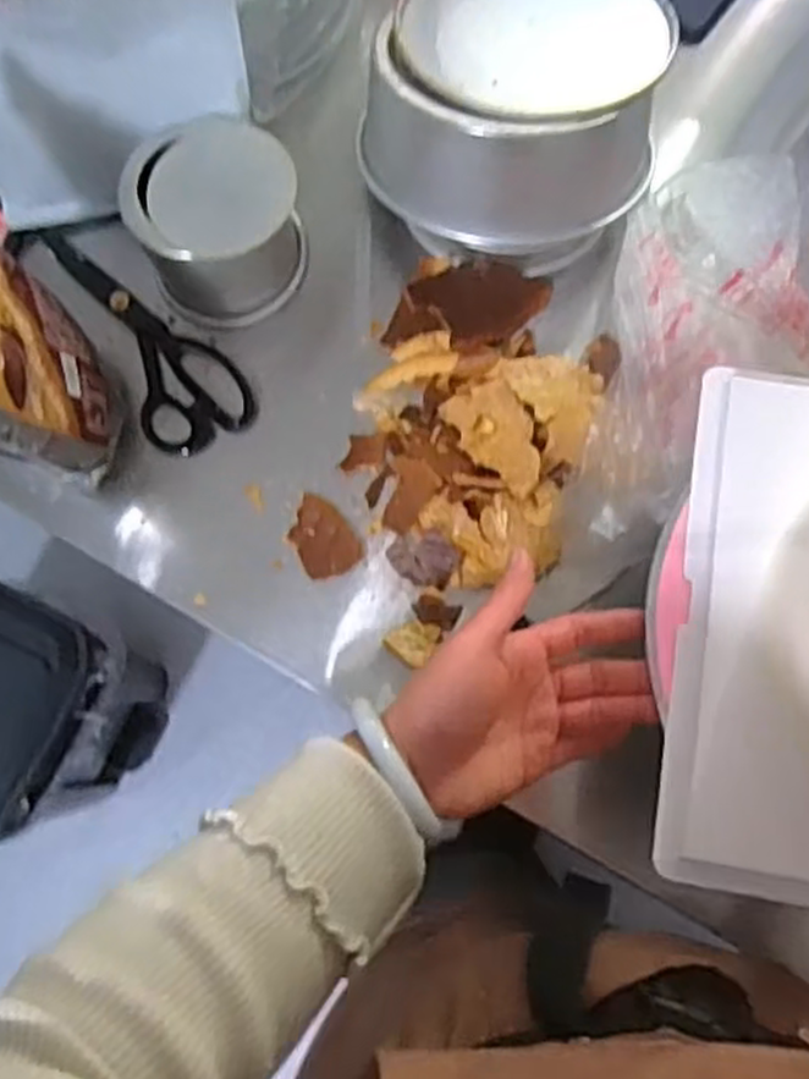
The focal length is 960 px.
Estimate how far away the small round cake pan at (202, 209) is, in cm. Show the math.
Edges: (212, 116), (212, 328)
Physical size: about 14.6 cm
Apparent size = 328 - 116 = 212 px
Distance = focal length * physical size / apparent size = 960 * 14.6 / 212 = 66.1 cm
